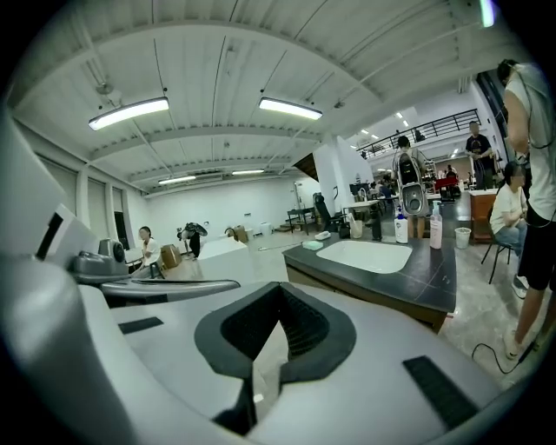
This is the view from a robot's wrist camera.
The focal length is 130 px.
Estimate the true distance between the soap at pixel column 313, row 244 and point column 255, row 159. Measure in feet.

roughly 13.9 ft

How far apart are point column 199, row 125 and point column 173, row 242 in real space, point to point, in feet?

roughly 14.6 ft

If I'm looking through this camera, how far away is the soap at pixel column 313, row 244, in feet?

roughly 2.5 ft

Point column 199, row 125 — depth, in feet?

roughly 6.5 ft

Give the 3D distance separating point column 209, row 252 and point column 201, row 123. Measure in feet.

roughly 7.8 ft

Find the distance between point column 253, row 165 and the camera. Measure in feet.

roughly 14.3 ft

